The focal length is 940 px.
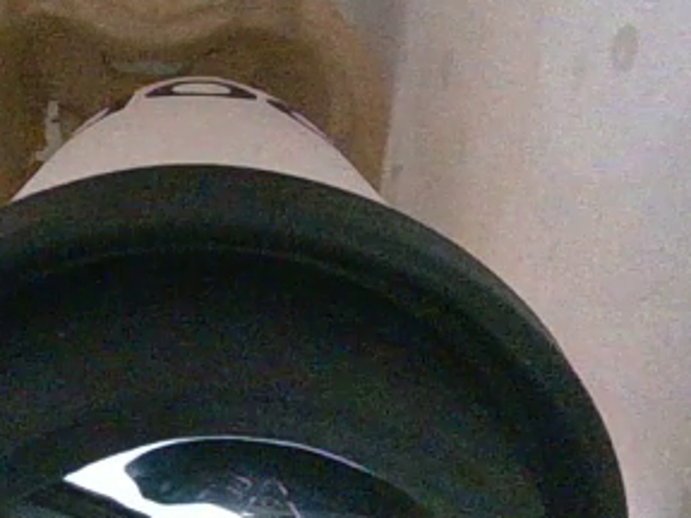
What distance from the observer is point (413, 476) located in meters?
0.070

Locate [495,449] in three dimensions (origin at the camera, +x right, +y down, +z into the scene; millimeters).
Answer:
(12, 15, 78)

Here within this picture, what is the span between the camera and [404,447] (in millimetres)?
69

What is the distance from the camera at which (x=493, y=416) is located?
8.5 centimetres

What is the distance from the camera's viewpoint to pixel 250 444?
70mm

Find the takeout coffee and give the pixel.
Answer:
[193, 466]

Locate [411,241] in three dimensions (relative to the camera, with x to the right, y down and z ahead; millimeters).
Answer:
(5, -2, 82)

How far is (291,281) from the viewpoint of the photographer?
0.079 m

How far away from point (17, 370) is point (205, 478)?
1.7 centimetres

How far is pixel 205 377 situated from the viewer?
6.7 centimetres

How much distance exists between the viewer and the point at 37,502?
6.8 centimetres

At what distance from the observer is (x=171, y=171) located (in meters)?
0.079

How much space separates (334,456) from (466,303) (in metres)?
0.021

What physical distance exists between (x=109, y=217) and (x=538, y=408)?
0.139ft
